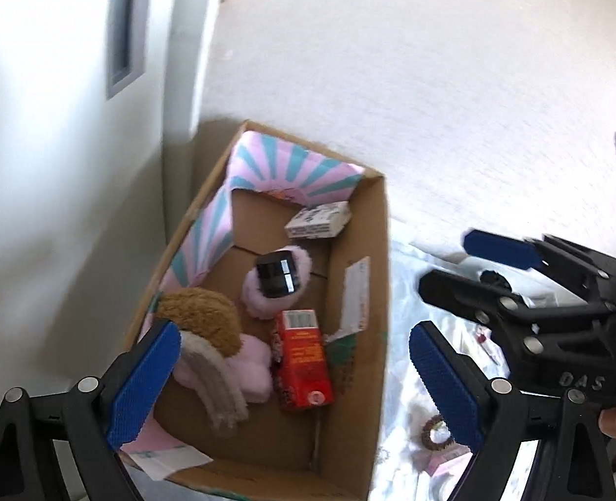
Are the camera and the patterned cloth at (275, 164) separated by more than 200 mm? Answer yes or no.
yes
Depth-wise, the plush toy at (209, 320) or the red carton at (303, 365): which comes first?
the plush toy
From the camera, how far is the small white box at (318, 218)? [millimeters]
approx. 346 mm
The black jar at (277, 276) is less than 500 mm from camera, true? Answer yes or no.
yes
